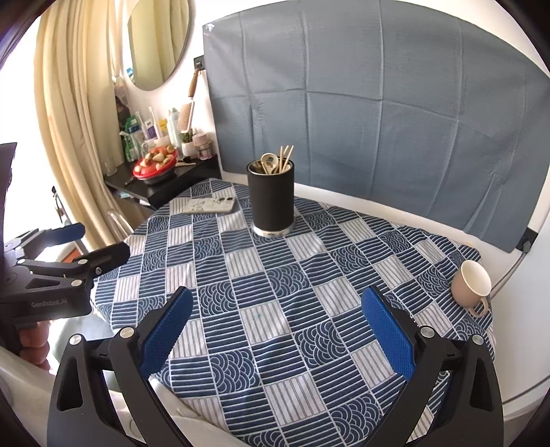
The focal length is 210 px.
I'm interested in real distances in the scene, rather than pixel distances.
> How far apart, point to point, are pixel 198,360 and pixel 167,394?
around 9cm
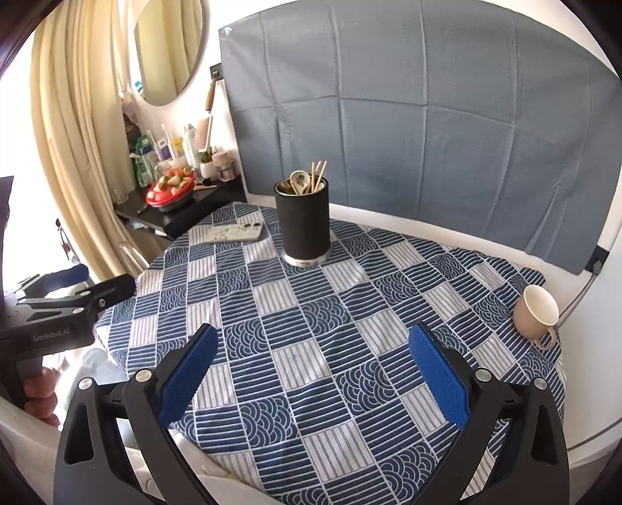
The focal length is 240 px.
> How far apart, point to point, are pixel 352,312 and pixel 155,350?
around 37cm
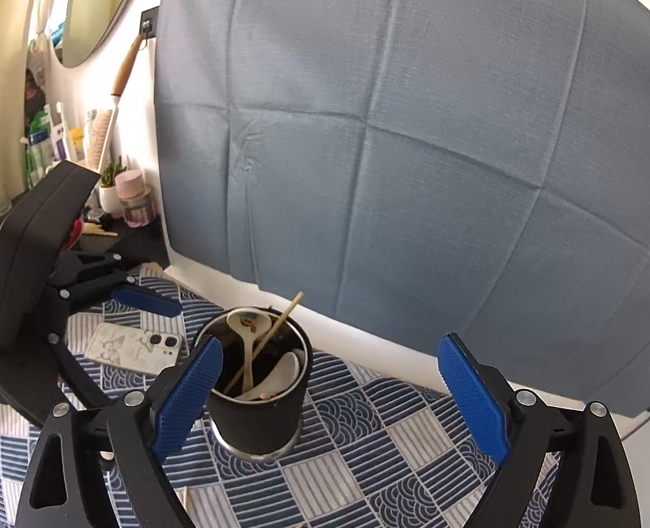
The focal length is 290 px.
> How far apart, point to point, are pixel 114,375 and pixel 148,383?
around 6cm
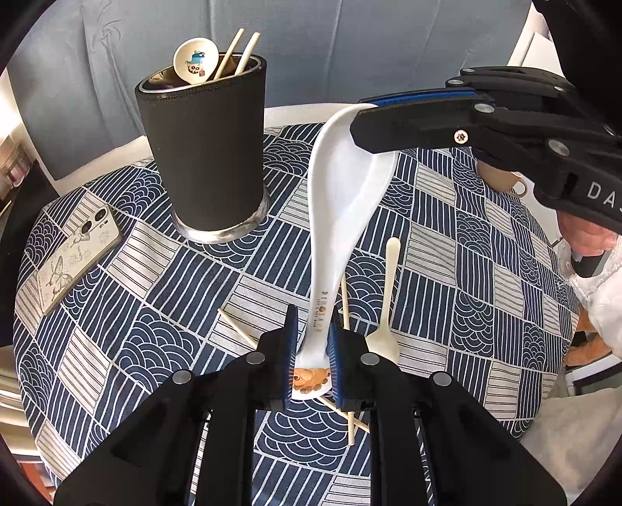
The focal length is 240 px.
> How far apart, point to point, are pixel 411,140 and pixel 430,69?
around 53cm
